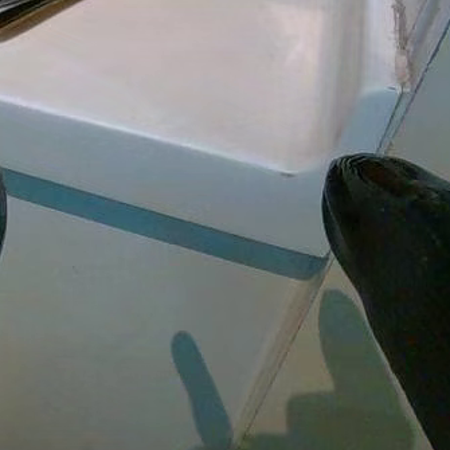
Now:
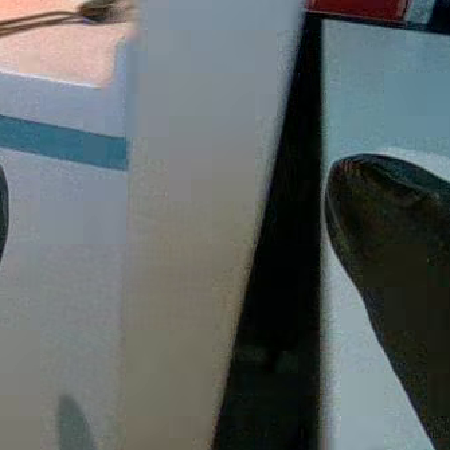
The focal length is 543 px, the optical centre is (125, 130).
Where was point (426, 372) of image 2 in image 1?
on the gripper
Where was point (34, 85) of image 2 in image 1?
[136, 152]
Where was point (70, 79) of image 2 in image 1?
[216, 151]
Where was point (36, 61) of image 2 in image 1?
[131, 86]
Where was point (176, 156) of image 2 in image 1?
hidden
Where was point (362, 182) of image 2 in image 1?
on the gripper
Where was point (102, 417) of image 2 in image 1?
out of view
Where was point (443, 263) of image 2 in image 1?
on the gripper
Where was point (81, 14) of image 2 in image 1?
out of view
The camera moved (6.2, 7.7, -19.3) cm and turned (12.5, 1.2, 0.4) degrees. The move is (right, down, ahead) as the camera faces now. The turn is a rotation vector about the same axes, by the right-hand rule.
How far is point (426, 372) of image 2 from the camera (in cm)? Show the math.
In image 1: it moves with the camera, so can't triangulate
Depth by eye ≈ 7.5 cm
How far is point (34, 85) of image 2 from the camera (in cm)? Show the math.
In image 1: (136, 152)
Lens distortion: small
With the camera's turn undone = (136, 152) rotated by (-12.5, -1.2, -0.4) degrees = (125, 274)
Disparity in y = 274 - 85 = 189 px
Pixels from centre = 274 - 130 = 144 px
Depth = (focal length * move down - pixels from centre * move ahead) / disparity = (543 * 7.7 - 144 * (-19.3)) / 189 = (4181.1 - (-2779.2)) / 189 = 6960.3 / 189 = 36.8 cm
